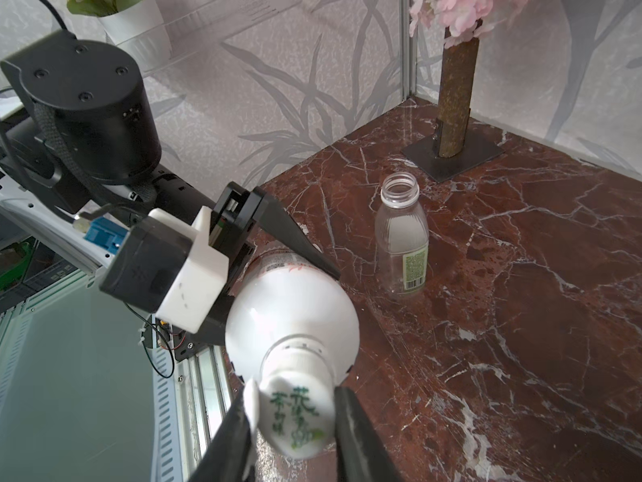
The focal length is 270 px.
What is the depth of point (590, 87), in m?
0.455
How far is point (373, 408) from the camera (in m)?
0.352
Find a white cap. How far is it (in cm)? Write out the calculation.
Pixel: (295, 385)
Edges: (260, 398), (333, 398)
Apparent span = 333 − 260 = 73 px
Actual span ≈ 2.2 cm
Depth = focal length × actual span / apparent span = 270 × 2.2 / 73 = 8.1 cm
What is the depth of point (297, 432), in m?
0.082
